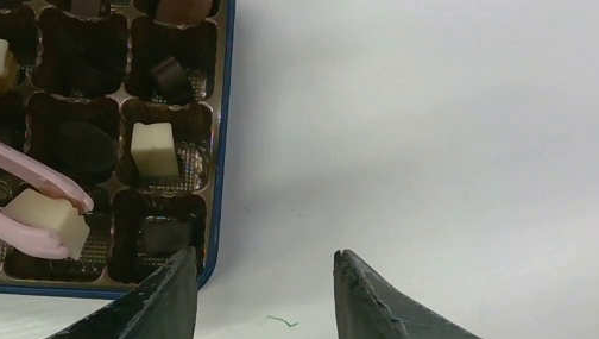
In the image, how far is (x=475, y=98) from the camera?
0.324 metres

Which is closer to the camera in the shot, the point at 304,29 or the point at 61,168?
the point at 61,168

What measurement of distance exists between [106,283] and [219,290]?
0.072 meters

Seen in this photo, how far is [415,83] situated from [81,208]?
207 mm

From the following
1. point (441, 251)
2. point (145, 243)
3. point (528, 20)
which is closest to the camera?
point (145, 243)

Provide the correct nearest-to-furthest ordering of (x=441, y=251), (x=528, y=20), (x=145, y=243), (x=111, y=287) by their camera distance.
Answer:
(x=111, y=287) → (x=145, y=243) → (x=441, y=251) → (x=528, y=20)

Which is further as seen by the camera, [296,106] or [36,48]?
[296,106]

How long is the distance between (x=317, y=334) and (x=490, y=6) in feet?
0.763

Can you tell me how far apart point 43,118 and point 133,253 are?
0.258 feet

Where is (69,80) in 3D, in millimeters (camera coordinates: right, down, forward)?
(-120, -46, 264)

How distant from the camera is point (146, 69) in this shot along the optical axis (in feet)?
0.876

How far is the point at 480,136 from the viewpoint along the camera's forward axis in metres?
0.319

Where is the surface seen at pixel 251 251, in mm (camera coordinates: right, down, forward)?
(-27, 45, 279)

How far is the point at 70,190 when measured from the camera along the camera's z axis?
0.199 m

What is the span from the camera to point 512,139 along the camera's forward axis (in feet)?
1.055

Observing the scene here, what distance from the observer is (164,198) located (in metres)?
0.236

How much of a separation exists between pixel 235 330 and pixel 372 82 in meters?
0.164

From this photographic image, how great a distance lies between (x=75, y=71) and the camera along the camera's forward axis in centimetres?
26.2

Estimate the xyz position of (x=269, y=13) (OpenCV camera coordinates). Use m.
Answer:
(-0.019, -0.093, 0.314)

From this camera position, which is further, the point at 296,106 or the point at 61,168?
the point at 296,106

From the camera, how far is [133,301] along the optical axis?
99 millimetres

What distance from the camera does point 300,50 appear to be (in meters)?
0.312

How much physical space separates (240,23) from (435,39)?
0.121 metres
